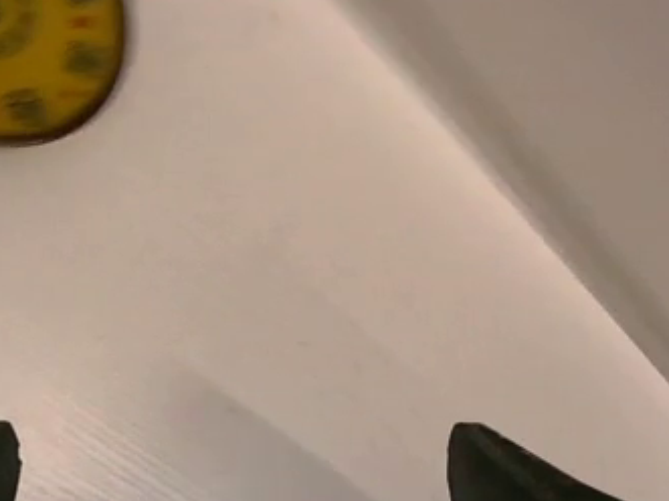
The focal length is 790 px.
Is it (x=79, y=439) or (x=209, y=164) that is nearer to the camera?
(x=79, y=439)

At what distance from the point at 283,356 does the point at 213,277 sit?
2.41 inches

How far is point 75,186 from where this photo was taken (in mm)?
371

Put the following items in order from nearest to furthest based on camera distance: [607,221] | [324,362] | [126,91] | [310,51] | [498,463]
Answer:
[498,463], [126,91], [324,362], [310,51], [607,221]

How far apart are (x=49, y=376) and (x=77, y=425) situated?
0.026 m

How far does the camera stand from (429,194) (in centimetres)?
53.8

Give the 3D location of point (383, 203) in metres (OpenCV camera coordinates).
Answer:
(0.029, -0.028, 0.507)

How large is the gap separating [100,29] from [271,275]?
153 millimetres

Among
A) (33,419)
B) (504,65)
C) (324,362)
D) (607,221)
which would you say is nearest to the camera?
(33,419)

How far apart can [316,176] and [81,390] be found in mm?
191

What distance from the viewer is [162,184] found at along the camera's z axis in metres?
0.403

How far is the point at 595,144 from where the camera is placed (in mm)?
580

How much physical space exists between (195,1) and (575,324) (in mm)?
378

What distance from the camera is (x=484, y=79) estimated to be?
574mm

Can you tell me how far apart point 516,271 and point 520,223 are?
3.7cm

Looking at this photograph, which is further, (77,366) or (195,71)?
(195,71)

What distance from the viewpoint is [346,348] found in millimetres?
467

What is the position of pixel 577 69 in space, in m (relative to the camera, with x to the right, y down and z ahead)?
(0.155, -0.114, 0.539)

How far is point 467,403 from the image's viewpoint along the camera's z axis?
532mm

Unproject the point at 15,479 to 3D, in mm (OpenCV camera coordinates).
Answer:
(-60, 43, 141)

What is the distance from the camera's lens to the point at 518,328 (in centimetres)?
58.0

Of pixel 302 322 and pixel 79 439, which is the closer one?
pixel 79 439

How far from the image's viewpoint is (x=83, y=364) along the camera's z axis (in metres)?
0.358
